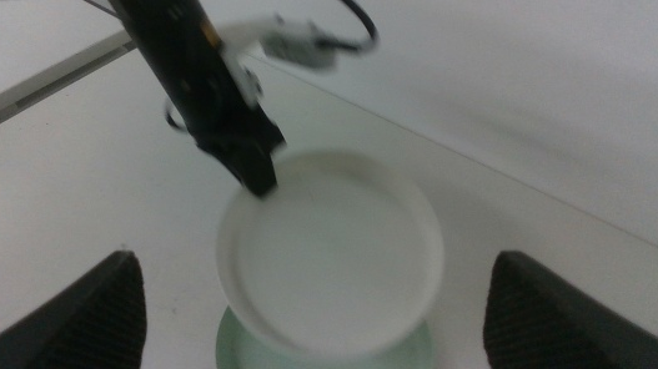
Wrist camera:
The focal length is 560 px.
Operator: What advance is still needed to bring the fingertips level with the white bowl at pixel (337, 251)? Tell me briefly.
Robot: Looks like 12.1 inches.
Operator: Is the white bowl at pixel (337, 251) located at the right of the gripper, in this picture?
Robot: Yep.
